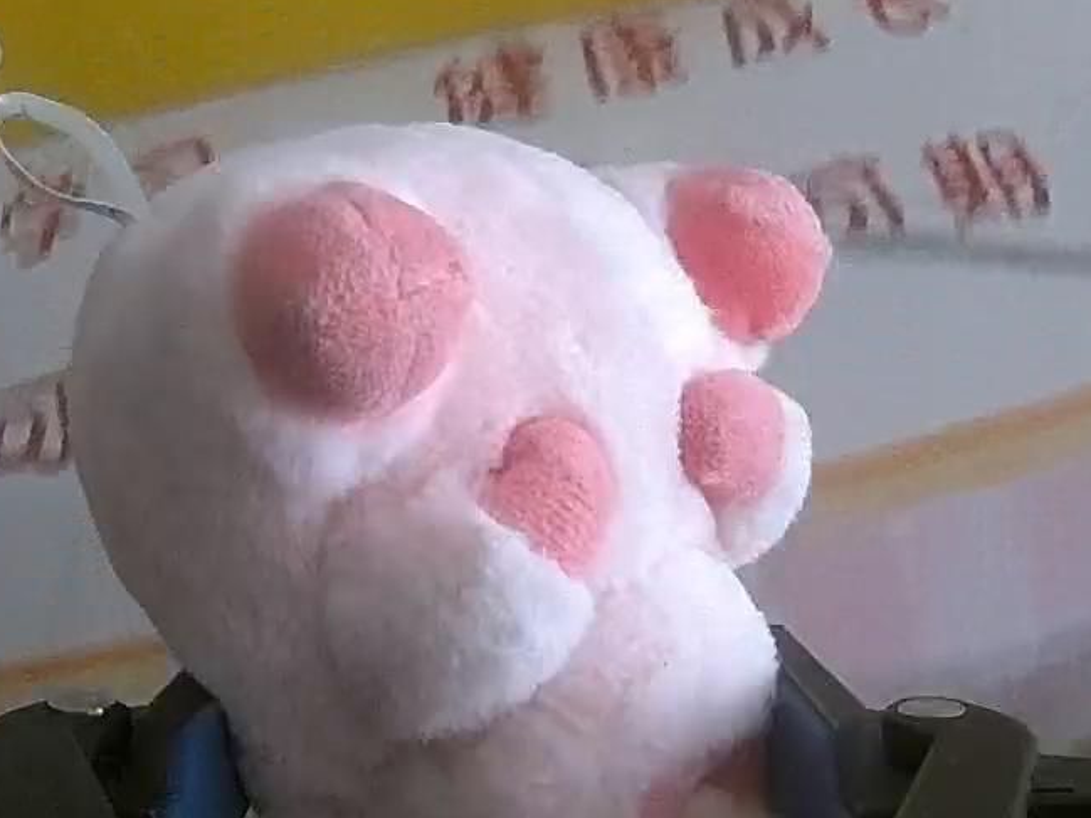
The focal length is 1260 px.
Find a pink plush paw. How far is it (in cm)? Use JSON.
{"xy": [352, 291], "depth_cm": 9.2}
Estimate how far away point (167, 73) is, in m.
0.318
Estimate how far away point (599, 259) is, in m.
0.105
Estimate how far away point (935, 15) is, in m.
0.312
